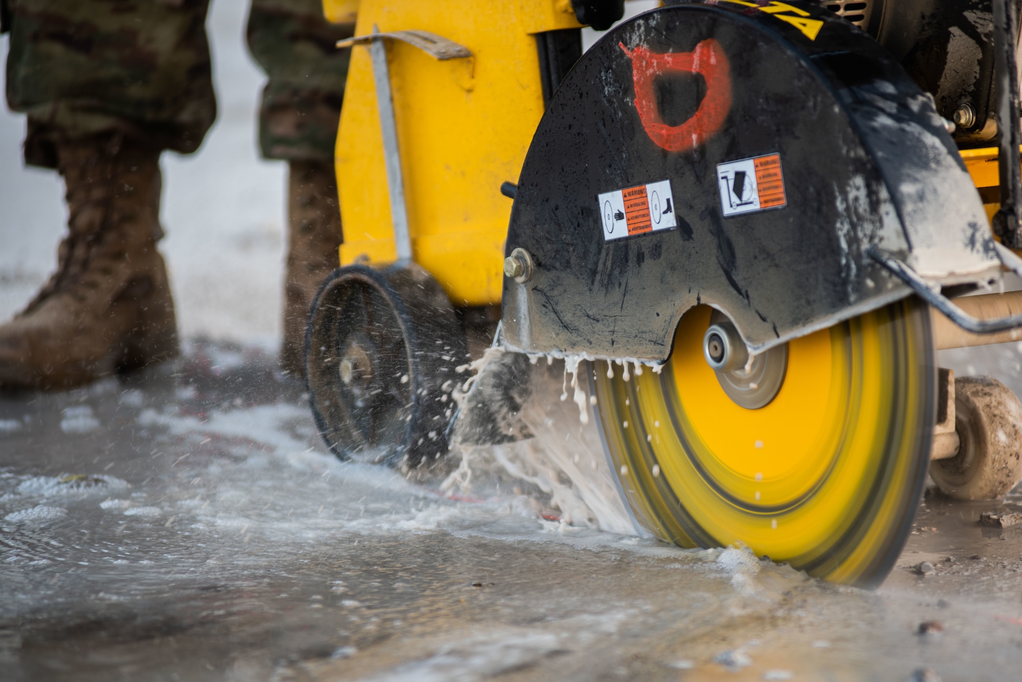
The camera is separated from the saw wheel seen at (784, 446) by 1.48 m.
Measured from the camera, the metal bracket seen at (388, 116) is 1.83 m away.
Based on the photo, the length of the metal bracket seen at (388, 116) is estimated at 0.28 m.
